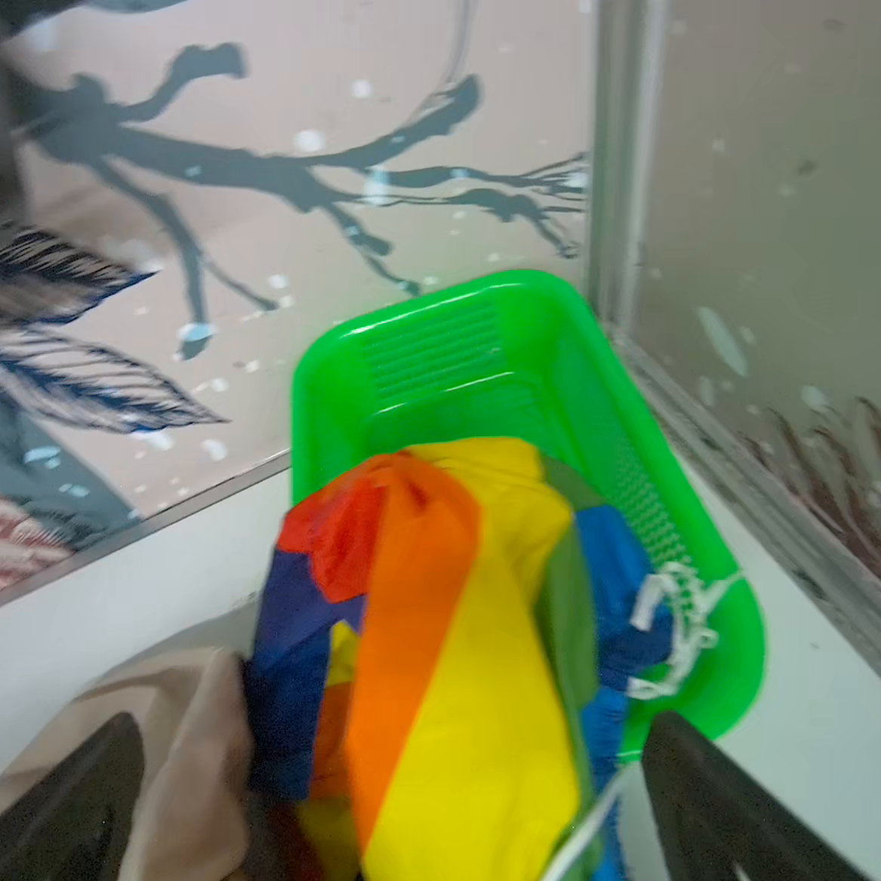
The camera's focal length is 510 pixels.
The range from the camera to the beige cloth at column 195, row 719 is twenty-seven centimetres.
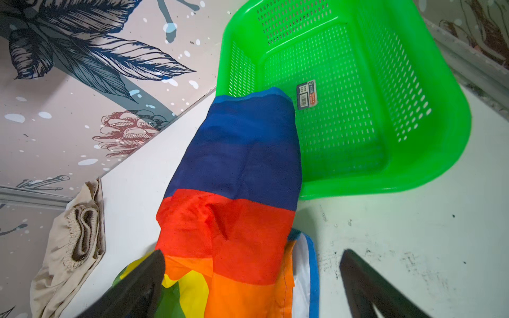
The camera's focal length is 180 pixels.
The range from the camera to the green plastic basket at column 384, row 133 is twenty-four centimetres.
